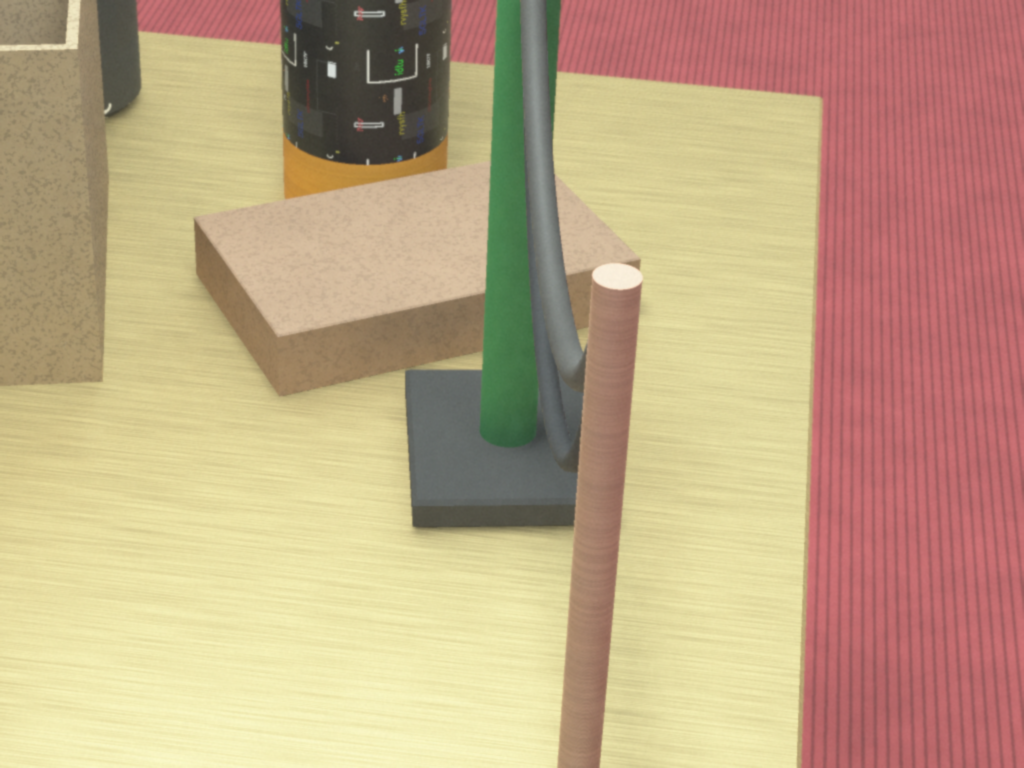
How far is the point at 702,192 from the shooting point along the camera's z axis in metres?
1.190

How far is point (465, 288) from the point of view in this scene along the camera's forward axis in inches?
40.53

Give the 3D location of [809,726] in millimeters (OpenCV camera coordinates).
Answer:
(270, 311, 1965)

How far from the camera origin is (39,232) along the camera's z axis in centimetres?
96.4

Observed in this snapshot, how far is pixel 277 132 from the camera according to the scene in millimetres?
1228

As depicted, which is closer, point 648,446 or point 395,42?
point 648,446

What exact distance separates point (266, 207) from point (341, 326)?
0.114 meters

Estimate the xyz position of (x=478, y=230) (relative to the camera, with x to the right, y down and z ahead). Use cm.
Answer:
(-1.7, -7.6, 107.6)

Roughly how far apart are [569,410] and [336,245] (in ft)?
0.514

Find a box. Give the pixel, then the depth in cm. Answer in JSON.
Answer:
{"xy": [375, 274], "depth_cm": 103.7}

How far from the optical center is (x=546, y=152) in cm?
80.7

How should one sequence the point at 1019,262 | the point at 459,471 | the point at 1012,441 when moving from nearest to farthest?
the point at 459,471 < the point at 1012,441 < the point at 1019,262

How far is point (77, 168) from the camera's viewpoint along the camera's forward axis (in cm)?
94.9

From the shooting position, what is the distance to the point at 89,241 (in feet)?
3.184

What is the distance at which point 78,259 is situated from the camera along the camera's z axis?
975 millimetres

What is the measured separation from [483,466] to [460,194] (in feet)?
0.689

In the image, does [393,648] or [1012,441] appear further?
[1012,441]

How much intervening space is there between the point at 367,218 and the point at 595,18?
2.210 meters
